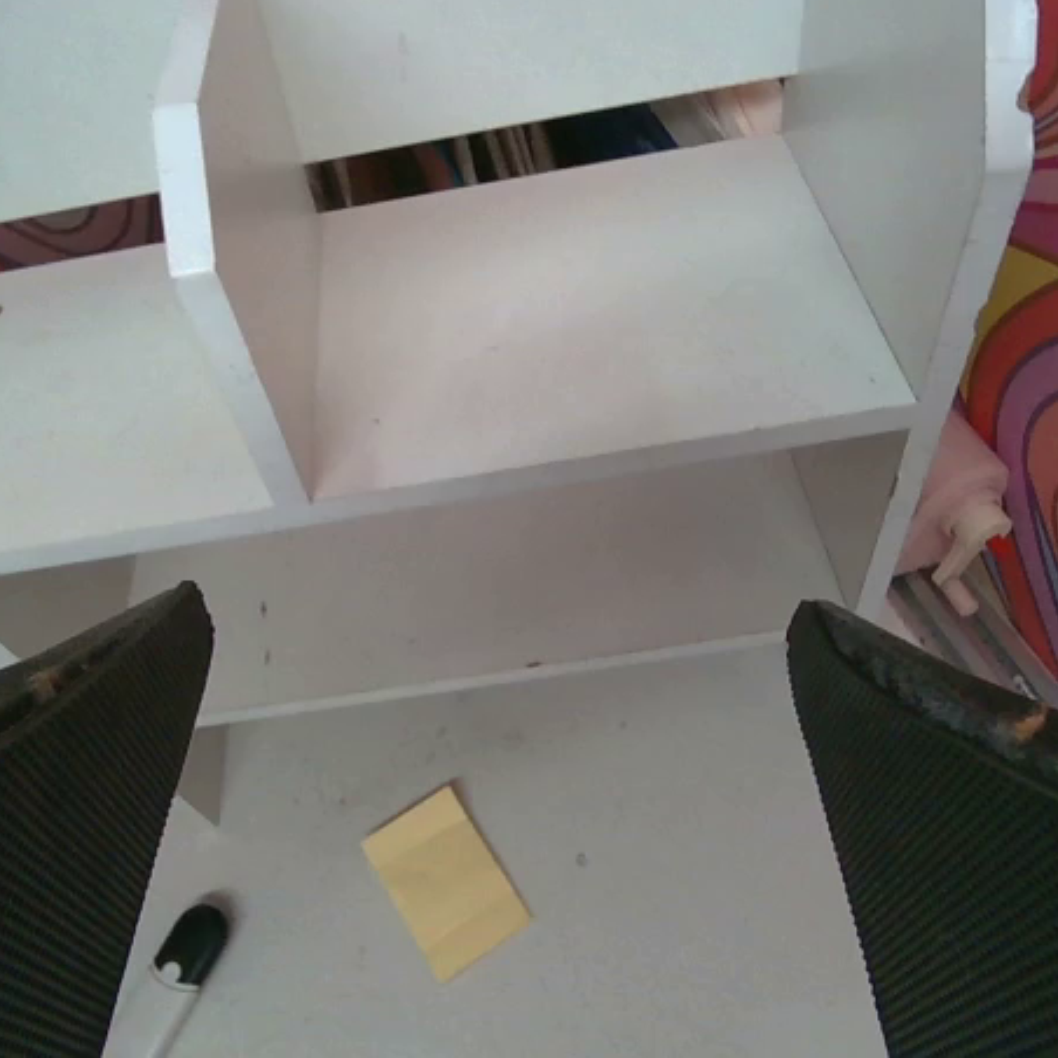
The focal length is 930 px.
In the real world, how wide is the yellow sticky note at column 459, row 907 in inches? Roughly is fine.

2 in.

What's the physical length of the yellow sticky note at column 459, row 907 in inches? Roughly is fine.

3 in.

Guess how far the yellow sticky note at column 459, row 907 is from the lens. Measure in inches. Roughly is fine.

17 in.

